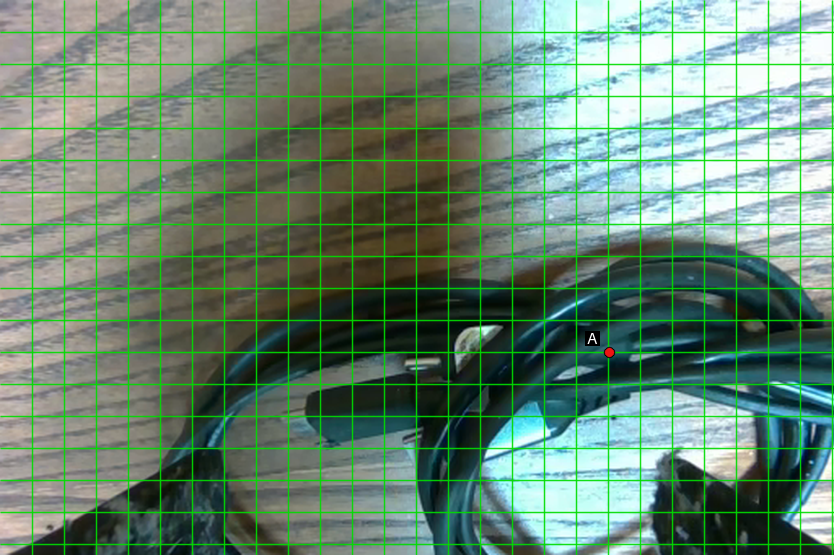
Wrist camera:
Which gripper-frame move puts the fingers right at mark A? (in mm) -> 32 mm to the right / 18 mm up / 14 mm forward
